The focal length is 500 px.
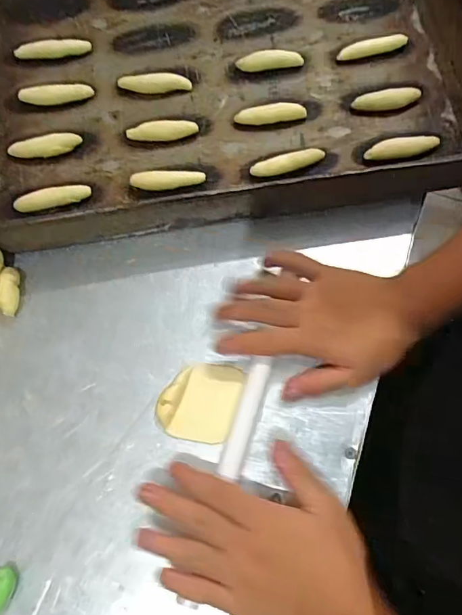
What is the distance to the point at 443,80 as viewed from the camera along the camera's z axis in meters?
0.507

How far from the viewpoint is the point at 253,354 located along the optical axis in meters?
0.401

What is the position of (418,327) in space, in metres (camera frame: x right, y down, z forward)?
(0.143, 0.016, 0.380)

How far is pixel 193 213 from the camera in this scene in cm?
43.7

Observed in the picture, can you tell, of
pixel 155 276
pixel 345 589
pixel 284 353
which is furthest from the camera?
pixel 155 276

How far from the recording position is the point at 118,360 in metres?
0.428

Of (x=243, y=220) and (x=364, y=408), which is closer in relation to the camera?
(x=364, y=408)

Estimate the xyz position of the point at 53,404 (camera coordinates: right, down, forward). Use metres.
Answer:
(-0.148, 0.081, 0.415)

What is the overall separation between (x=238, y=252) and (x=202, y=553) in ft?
0.828

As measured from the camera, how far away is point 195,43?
53.3cm

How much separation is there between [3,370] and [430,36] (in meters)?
0.533

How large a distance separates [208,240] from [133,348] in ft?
0.396

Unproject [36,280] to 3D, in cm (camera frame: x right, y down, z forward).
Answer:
(-17.4, -2.4, 44.7)

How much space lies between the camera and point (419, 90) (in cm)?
49.6

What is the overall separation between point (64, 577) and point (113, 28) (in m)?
0.527

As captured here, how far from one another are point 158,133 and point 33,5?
0.746ft

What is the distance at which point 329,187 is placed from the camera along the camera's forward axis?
1.401ft

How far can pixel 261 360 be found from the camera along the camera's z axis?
40.2 cm

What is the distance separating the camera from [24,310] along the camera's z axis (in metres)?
0.439

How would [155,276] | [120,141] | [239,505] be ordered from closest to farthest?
[239,505] < [155,276] < [120,141]

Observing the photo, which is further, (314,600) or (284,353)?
(284,353)

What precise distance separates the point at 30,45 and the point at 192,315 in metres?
0.338

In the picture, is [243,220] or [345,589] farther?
[243,220]
